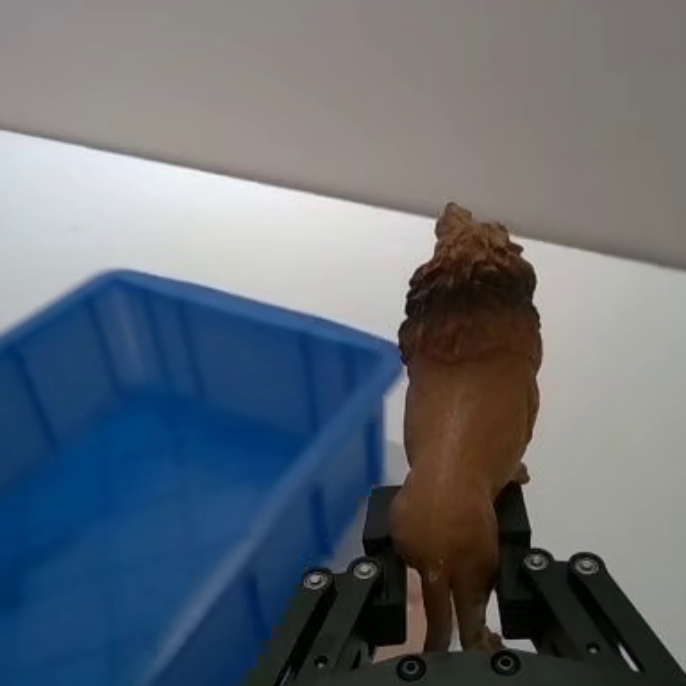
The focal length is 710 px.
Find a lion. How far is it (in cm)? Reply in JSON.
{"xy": [465, 399], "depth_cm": 15.9}
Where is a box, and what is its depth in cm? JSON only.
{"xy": [127, 486], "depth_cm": 33.9}
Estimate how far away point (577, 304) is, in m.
0.486
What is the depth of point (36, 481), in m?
0.339
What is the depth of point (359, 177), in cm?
60.6
